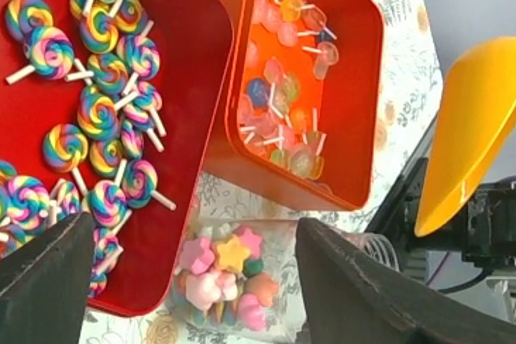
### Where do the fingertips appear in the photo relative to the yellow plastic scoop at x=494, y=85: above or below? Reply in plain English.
The fingertips appear below the yellow plastic scoop at x=494, y=85 in the photo.

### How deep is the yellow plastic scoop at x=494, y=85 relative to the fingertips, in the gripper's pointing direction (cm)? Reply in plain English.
The approach depth from the fingertips to the yellow plastic scoop at x=494, y=85 is about 12.0 centimeters.

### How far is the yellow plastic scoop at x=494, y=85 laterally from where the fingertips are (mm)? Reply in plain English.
The arm's lateral step to align the jaws with the yellow plastic scoop at x=494, y=85 is 145 millimeters right.

